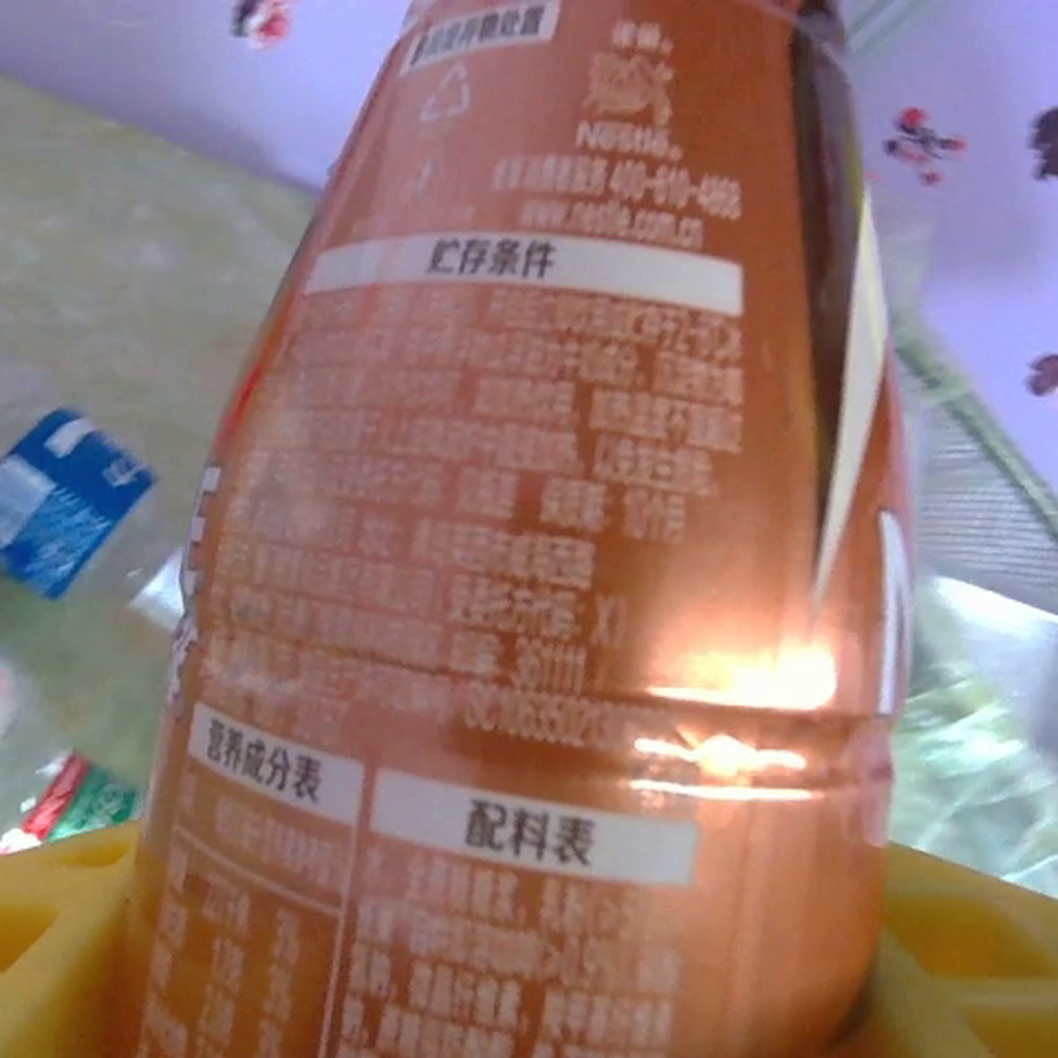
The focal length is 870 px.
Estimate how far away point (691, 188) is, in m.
0.060
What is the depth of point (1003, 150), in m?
0.658
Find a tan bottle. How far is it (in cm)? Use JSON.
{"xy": [525, 772], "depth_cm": 5.3}
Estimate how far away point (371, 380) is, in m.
0.062
